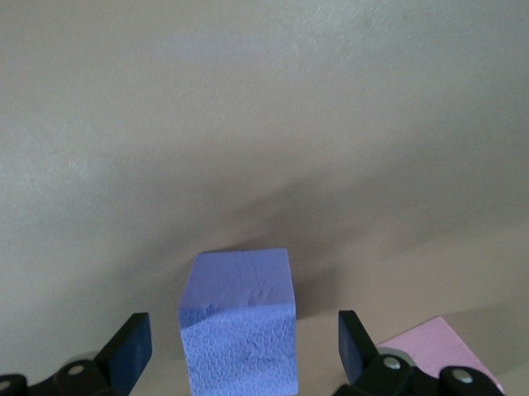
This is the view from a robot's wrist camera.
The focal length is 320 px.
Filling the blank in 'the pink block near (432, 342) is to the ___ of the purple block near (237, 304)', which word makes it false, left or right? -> left
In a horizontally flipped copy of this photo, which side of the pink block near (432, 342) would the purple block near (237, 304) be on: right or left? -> right
